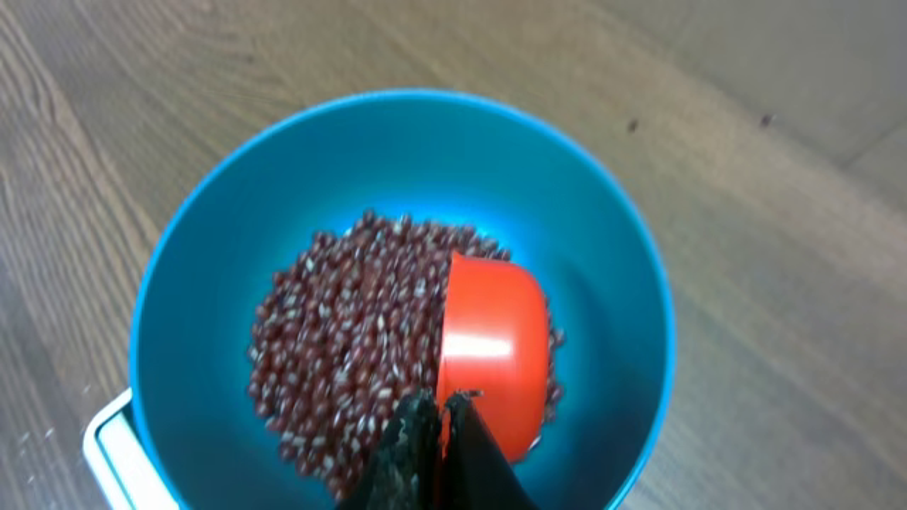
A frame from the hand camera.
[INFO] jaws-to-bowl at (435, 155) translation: left: 0.7 cm, then up: 2.6 cm, then forward: 12.9 cm
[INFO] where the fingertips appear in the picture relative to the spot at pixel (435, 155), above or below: below
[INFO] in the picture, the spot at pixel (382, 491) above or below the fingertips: below
